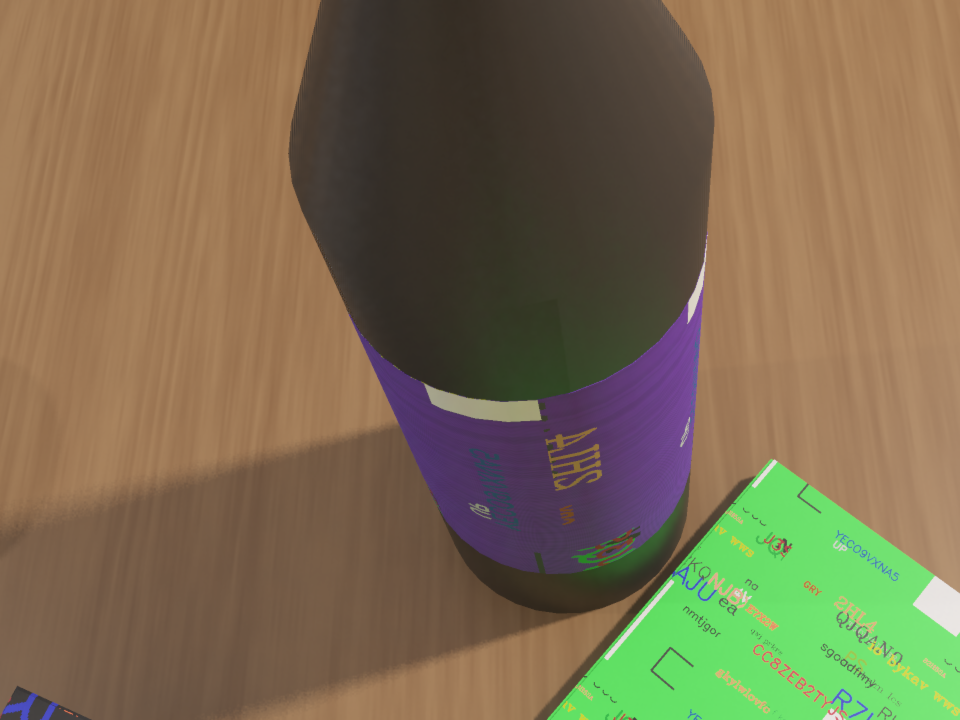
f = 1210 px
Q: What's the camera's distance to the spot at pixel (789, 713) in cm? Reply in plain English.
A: 33.0cm from the camera.
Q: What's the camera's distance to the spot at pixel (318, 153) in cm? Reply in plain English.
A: 19.9cm from the camera.
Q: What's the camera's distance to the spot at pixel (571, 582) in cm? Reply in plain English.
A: 33.5cm from the camera.
